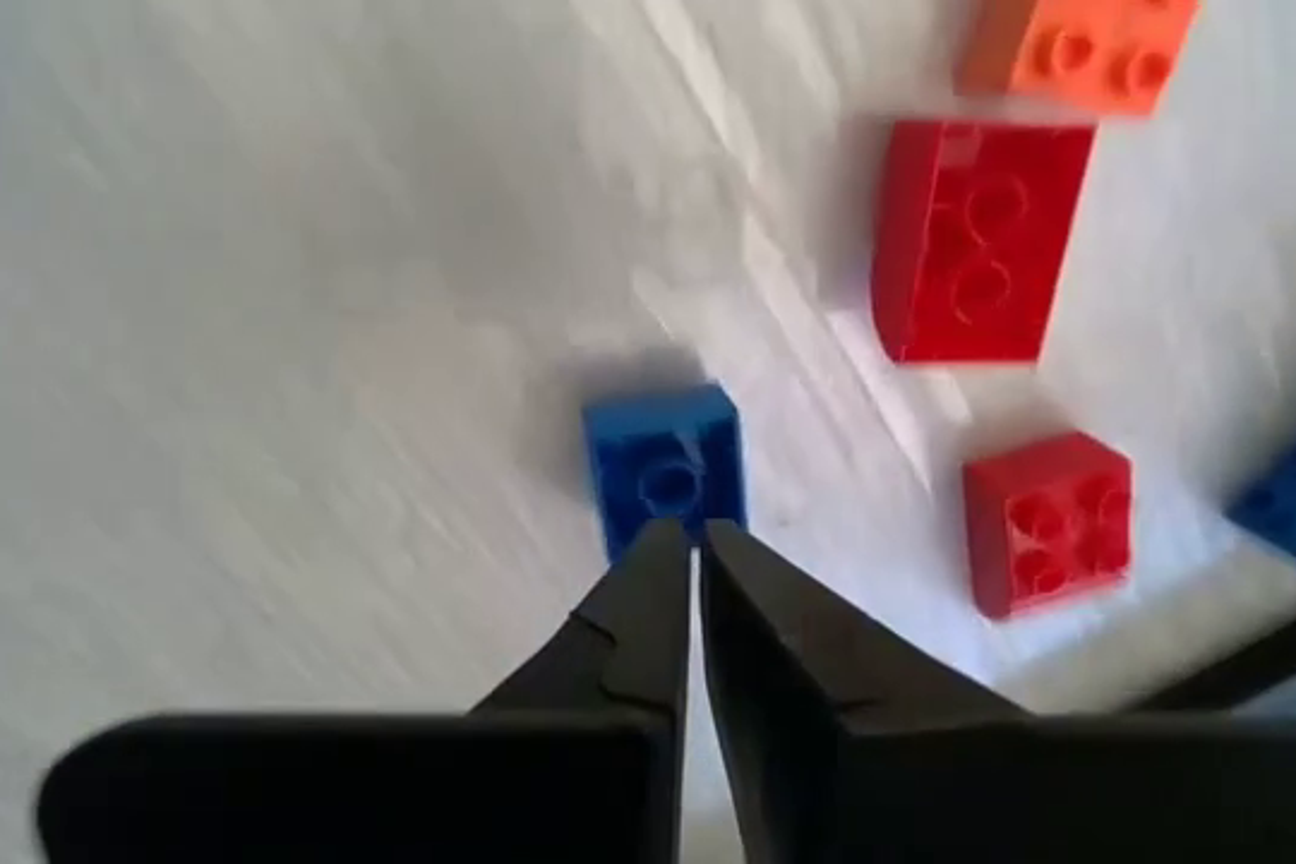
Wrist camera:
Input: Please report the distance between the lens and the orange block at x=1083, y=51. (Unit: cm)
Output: 14.2
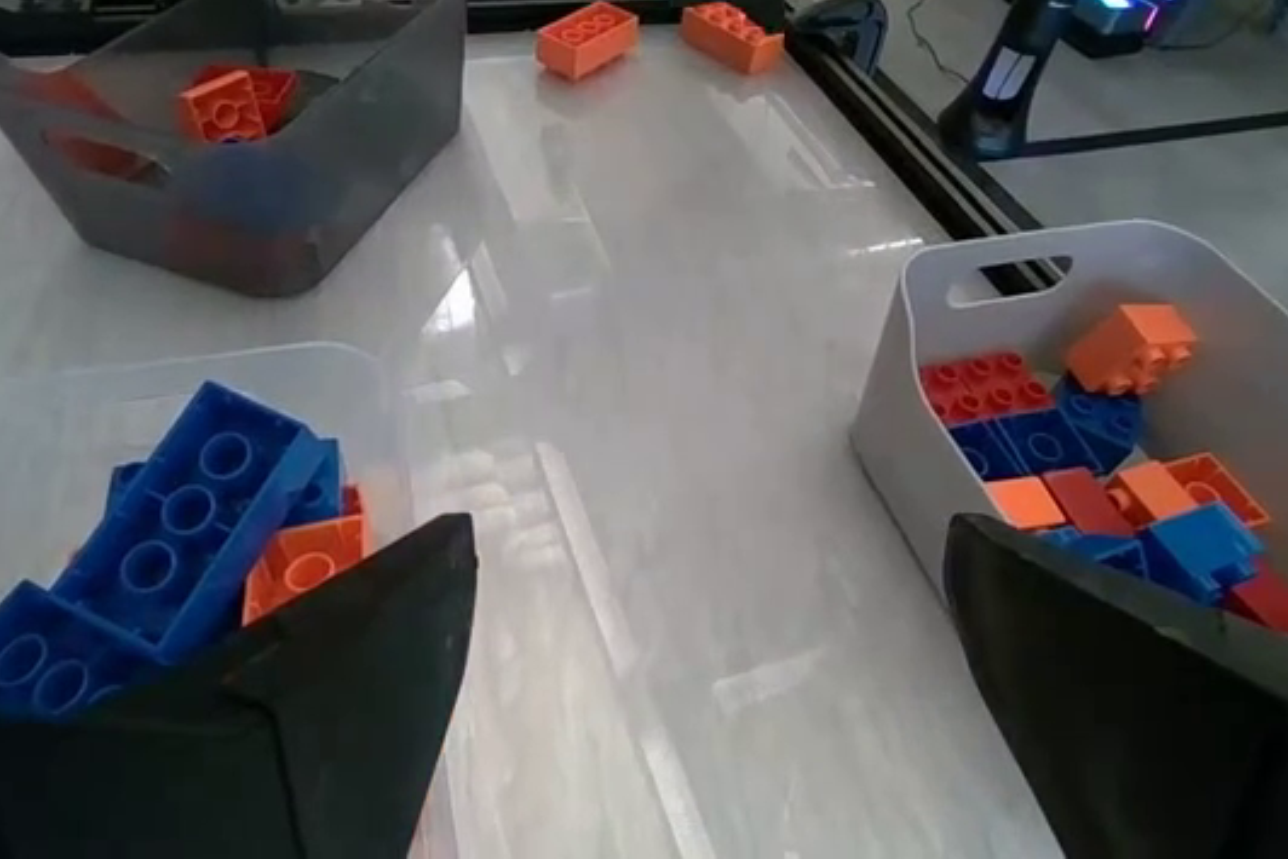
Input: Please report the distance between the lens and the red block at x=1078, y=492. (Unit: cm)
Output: 27.9
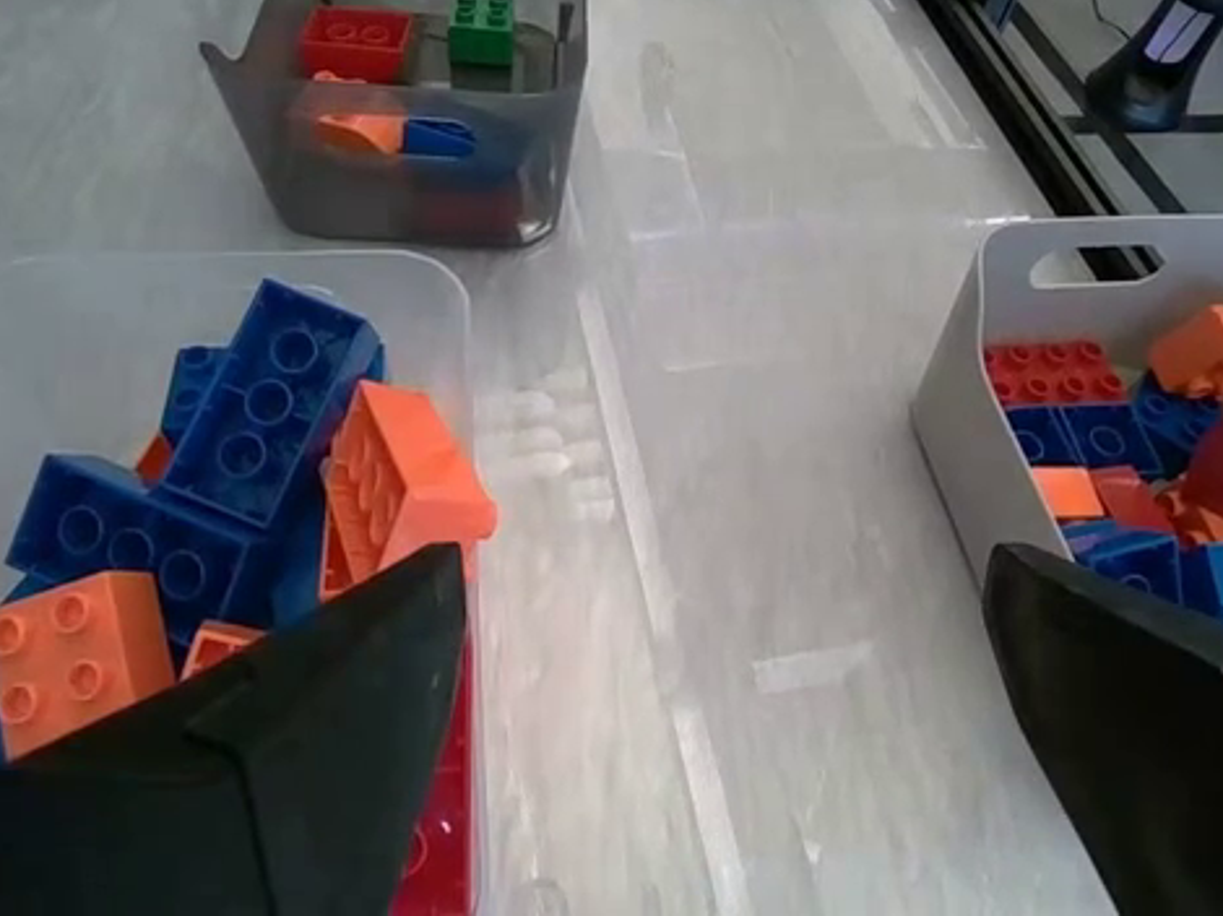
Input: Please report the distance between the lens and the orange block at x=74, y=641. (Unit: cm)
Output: 19.7
